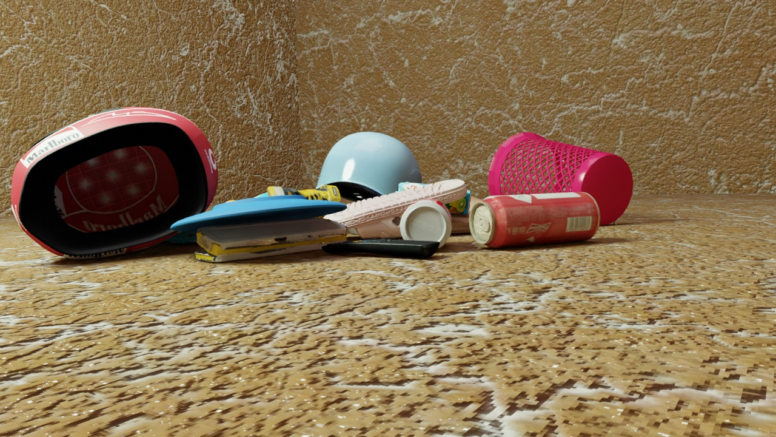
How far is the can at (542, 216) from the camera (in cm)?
72.6
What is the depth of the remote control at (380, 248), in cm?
67.2
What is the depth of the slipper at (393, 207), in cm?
88.9
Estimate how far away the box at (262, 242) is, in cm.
73.3
